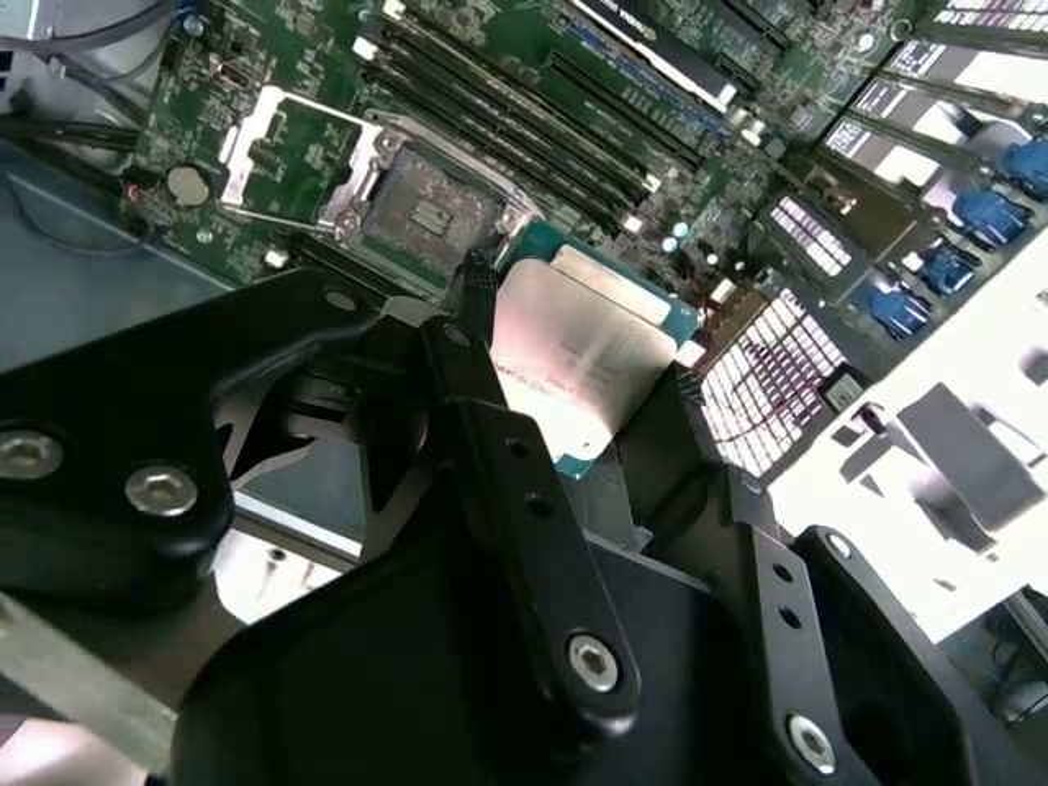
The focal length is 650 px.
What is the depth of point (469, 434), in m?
0.09
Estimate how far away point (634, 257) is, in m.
0.35
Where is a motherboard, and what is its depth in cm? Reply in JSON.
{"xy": [387, 138], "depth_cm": 31.4}
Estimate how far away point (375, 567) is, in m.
0.07
